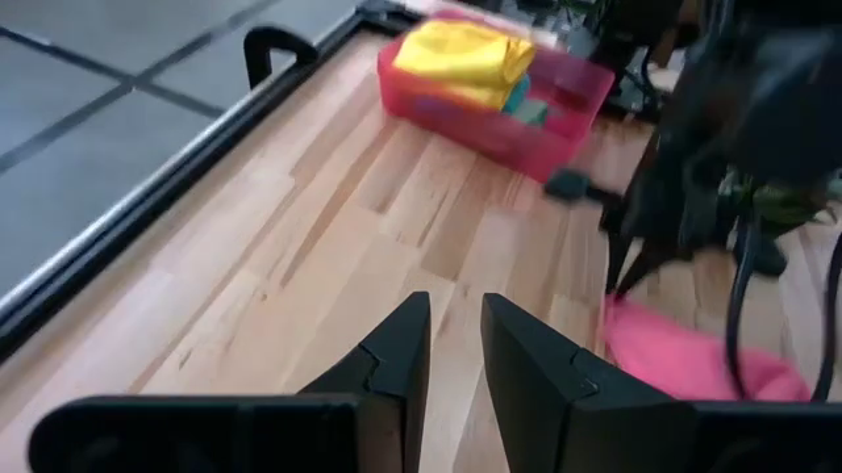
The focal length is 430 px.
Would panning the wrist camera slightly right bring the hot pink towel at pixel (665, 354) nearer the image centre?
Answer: Yes
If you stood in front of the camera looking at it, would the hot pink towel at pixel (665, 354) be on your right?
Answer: No
